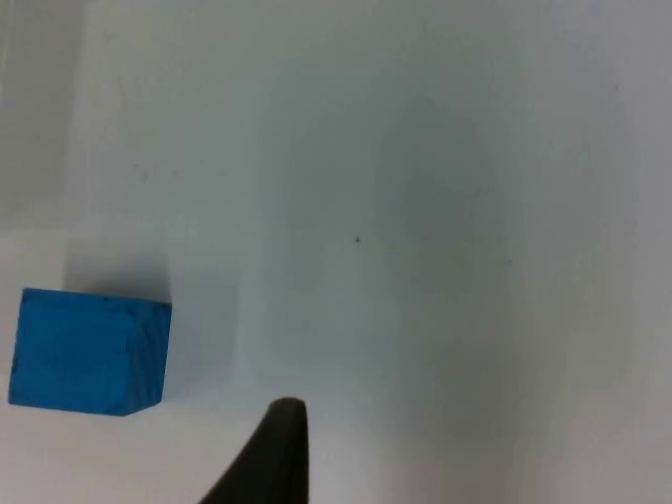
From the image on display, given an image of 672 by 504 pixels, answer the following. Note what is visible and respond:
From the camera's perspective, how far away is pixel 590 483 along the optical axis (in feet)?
0.976

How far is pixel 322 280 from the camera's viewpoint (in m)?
0.314

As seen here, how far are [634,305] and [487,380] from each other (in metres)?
0.078

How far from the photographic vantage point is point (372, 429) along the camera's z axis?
0.998 ft

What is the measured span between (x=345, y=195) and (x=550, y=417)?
0.471 ft

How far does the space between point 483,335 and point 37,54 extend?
0.270m

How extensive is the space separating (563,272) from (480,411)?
78 millimetres

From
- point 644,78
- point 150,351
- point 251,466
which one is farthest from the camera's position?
point 644,78

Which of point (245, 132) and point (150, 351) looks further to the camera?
point (245, 132)

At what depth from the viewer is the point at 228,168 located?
0.323m

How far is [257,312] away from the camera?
0.314 metres

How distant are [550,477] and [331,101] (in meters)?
0.210

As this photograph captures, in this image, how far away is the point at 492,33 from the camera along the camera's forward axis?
0.326 metres

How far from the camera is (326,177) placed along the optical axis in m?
0.320

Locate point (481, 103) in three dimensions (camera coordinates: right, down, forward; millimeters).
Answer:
(73, -84, 321)

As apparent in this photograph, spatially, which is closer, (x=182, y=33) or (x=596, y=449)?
(x=596, y=449)

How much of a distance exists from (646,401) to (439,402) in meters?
0.095

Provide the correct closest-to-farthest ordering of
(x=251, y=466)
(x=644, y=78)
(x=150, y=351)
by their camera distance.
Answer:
(x=251, y=466), (x=150, y=351), (x=644, y=78)

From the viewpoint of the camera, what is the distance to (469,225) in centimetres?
31.4

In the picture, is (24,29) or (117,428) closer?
(117,428)

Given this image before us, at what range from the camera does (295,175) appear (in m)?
0.321

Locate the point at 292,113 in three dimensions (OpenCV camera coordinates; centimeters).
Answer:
(-2.1, -8.0, 32.5)

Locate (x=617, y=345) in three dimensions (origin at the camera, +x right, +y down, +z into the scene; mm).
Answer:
(133, 36, 304)
